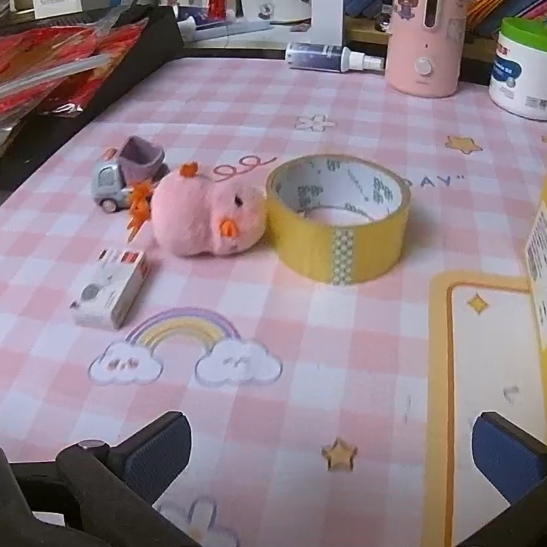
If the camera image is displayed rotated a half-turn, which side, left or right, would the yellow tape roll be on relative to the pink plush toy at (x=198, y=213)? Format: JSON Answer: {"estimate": "left"}
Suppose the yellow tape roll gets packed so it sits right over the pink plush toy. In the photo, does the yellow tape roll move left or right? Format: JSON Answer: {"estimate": "left"}
